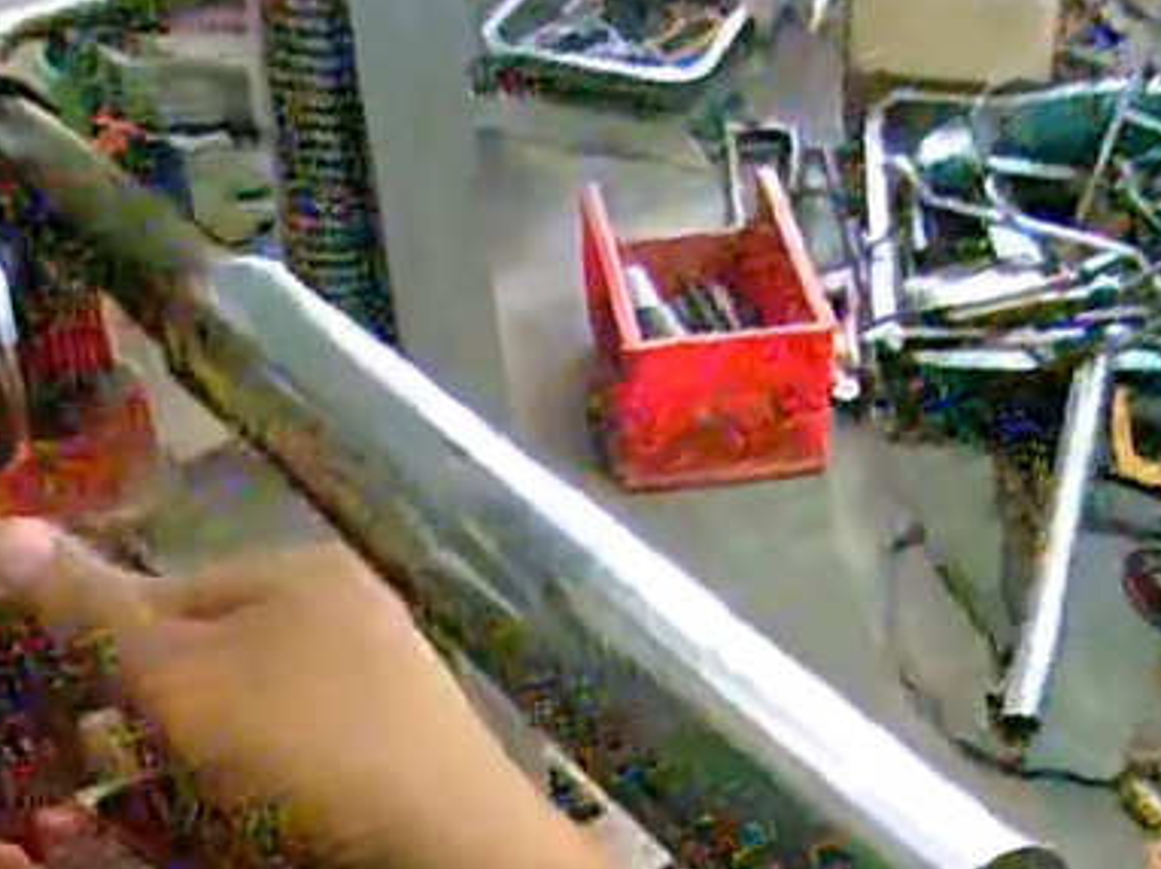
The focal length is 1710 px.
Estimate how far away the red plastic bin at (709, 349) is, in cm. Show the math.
Opposite edges: (766, 169), (764, 481)
True size ≈ 21.3 cm
Size in pixels = √((766 - 764)² + (481 - 169)²) = 312 px
Distance = focal length × true size / size in pixels = 1710 × 21.3 / 312 = 116.7 cm
